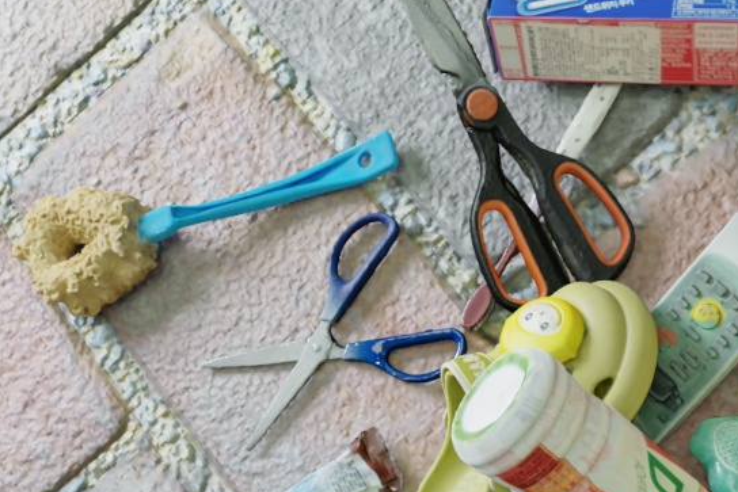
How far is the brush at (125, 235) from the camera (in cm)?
78.5
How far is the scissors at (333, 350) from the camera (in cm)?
76.4
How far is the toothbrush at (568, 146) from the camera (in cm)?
75.3
